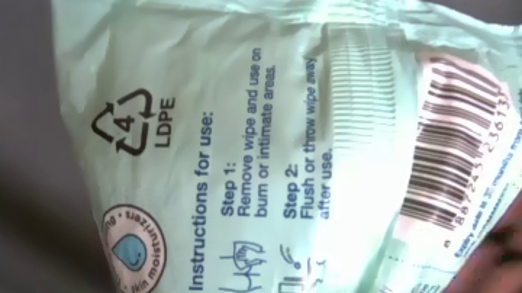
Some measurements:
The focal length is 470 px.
After swapping the green wipes pack with the barcode, is the barcode on the right or left side of the green wipes pack, as seen by the camera?
left
Placing cropped thumbnails of the green wipes pack and the barcode side by side in their original left-to-right order, which would be at the left end, the green wipes pack or the barcode?
the green wipes pack
